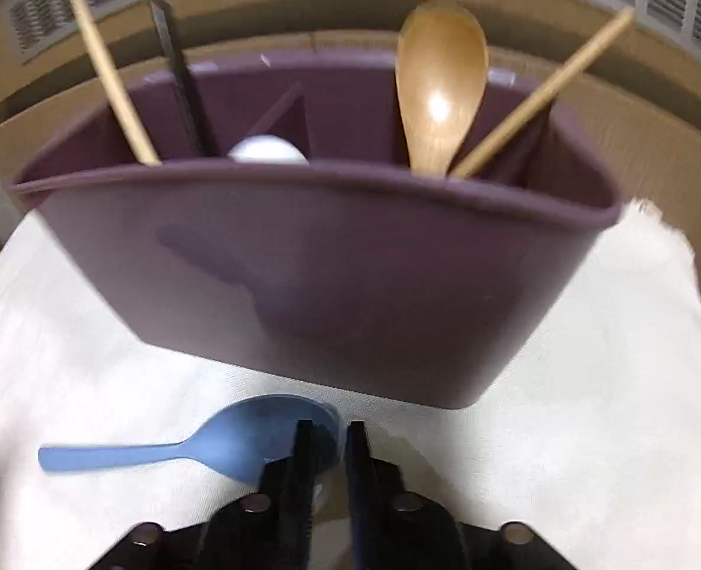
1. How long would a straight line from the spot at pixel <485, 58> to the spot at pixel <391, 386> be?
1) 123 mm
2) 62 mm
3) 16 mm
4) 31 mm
1
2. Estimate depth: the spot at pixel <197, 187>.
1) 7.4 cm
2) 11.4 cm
1
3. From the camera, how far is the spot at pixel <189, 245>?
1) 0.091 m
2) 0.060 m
1
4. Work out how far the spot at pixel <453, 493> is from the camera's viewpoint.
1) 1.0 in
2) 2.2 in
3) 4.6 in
3
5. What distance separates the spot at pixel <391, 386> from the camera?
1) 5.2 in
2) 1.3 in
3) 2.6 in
1
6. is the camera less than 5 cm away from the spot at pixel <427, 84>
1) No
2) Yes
1
